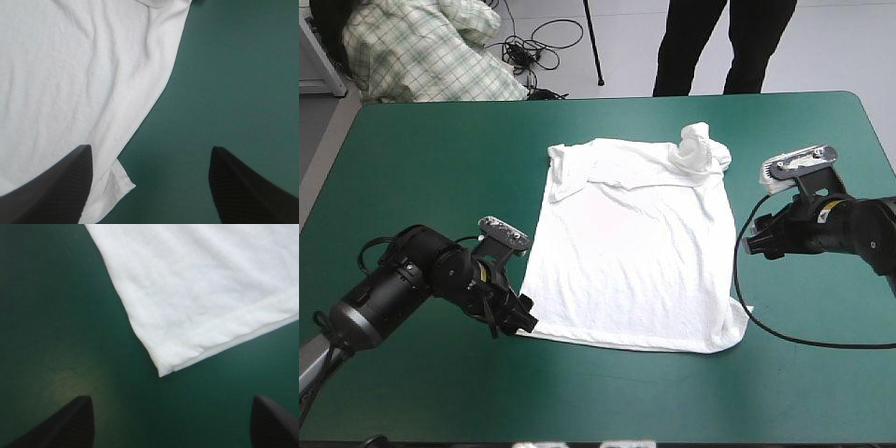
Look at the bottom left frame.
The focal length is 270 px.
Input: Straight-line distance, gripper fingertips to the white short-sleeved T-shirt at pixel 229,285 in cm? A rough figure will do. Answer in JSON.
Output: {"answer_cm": 12}
